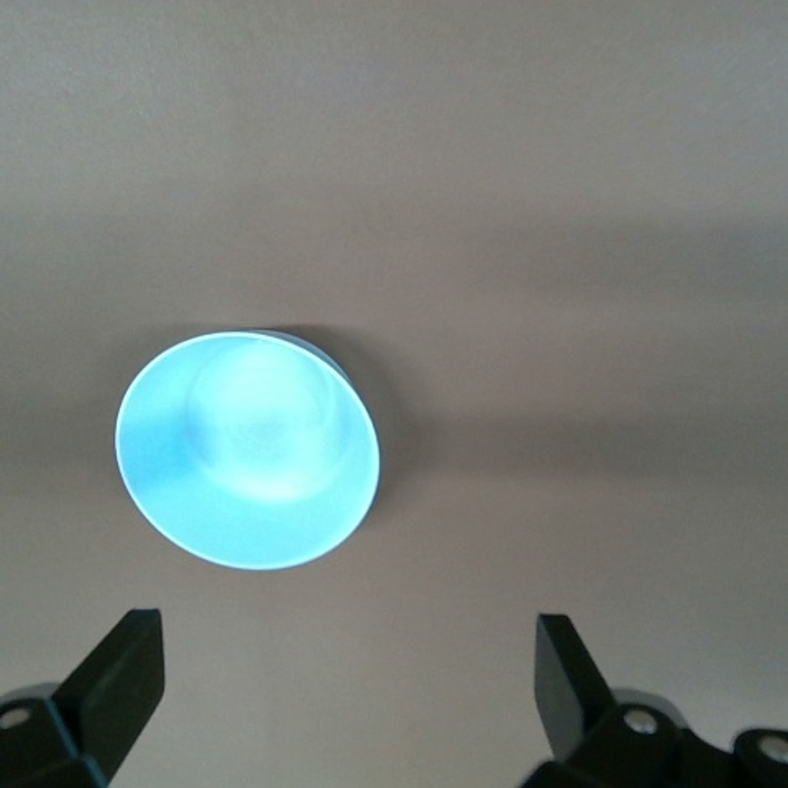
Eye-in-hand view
**Question:** In your own frame, how far and which ways do you need to move to touch the blue bowl at pixel (x=247, y=445)? Give it in inches. Format: JSON Count left and up and forward as positive.
**Answer:** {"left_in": 2.6, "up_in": 0.6, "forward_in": 6.7}

